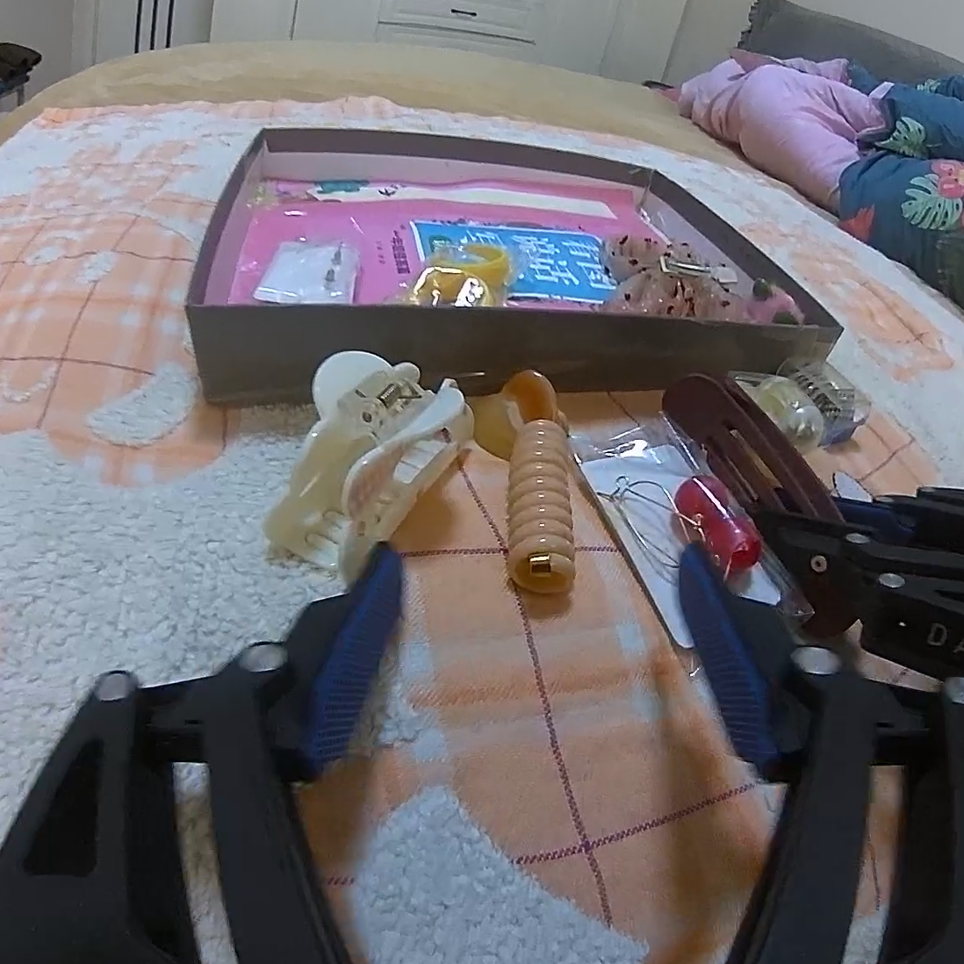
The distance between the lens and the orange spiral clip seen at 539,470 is 153 mm.
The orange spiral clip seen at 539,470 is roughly 17 mm across.
